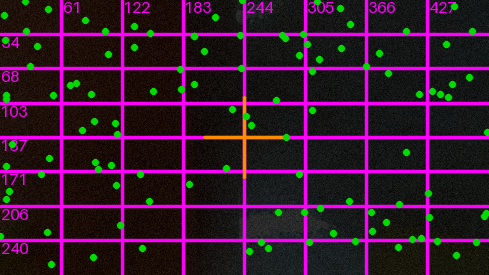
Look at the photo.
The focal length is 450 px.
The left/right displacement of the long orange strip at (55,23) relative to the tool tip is 2.8 cm left.
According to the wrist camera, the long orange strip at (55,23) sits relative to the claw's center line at 4.5 cm up.
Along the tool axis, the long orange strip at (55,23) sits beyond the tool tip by 1.1 cm.
